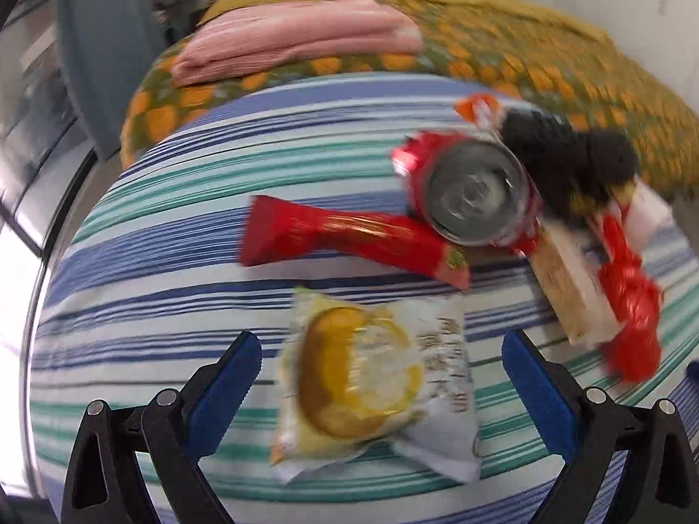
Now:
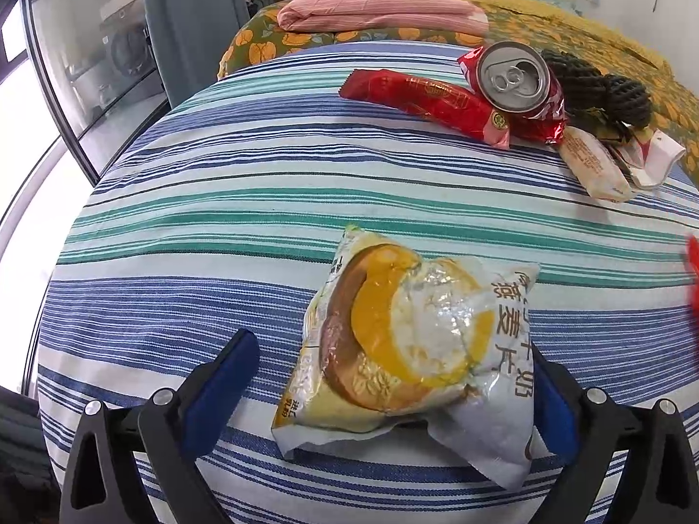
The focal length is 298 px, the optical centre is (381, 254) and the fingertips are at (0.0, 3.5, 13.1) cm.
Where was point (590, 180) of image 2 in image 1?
[571, 329]
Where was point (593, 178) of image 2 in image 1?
[575, 325]
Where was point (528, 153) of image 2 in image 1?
[489, 274]
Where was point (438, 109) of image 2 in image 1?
[372, 251]
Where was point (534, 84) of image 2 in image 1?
[501, 193]
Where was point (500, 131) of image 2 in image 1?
[456, 271]
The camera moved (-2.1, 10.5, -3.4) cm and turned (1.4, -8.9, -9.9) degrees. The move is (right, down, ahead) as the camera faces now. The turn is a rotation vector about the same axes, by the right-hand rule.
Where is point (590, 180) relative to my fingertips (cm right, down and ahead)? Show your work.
Match in image 1: (571, 329)
Lens distortion: too large to triangulate
Estimated depth ≈ 15.0 cm
Right of the camera ≈ 13.3 cm
Down from the camera ≈ -4.7 cm
From the fingertips = (right, down, depth) − fingertips = (13.3, -4.7, 15.0) − (0.0, 3.5, 13.1) = (13.3, -8.2, 1.9) cm
Between the fingers? no
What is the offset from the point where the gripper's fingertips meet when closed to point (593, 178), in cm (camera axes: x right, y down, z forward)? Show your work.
Match in image 1: (575, 325)
Lens distortion: too large to triangulate
Estimated depth ≈ 14.8 cm
Right of the camera ≈ 13.4 cm
Down from the camera ≈ -4.8 cm
From the fingertips = (right, down, depth) − fingertips = (13.4, -4.8, 14.8) − (0.0, 3.5, 13.1) = (13.4, -8.3, 1.7) cm
Between the fingers? no
